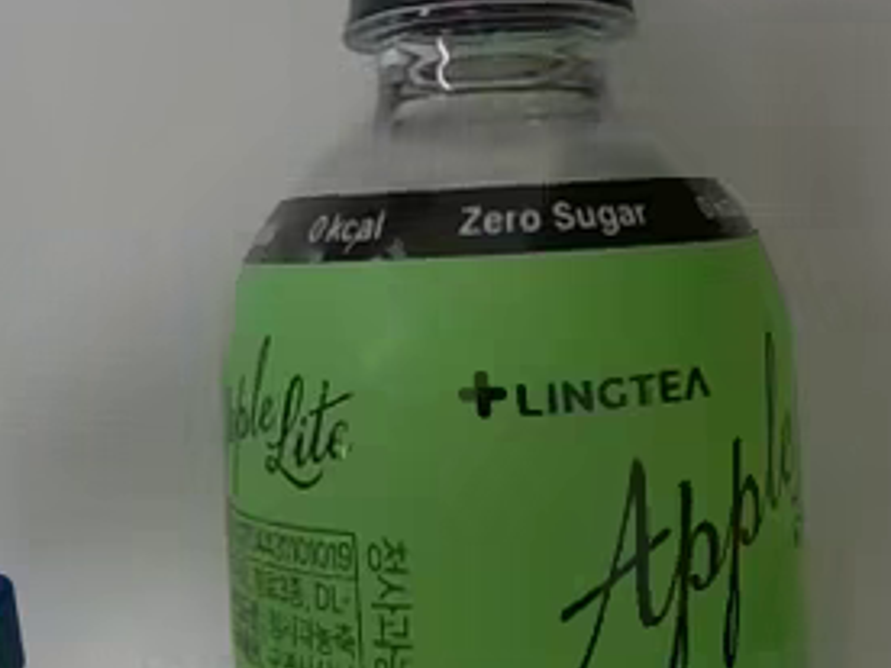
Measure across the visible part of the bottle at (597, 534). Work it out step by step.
True size ~ 5.7 cm
Edges: (230, 550), (798, 526)
Size in the image = sqrt((798 - 230)**2 + (550 - 526)**2) = 569 px
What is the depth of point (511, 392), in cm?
11.3
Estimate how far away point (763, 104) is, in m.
0.177
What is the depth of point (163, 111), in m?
0.177
